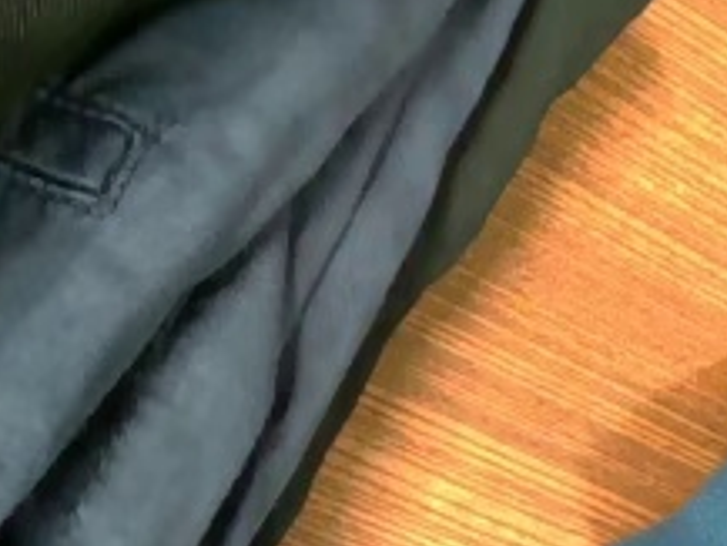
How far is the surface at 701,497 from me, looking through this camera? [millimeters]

Looks like 255 millimeters.

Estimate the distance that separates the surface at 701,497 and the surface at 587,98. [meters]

~0.10 meters

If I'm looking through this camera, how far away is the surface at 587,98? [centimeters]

The depth is 28 centimeters.

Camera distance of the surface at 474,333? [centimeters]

Maybe 26 centimeters.

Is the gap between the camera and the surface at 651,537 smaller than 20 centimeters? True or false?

false

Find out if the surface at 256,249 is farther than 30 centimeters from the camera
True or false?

false

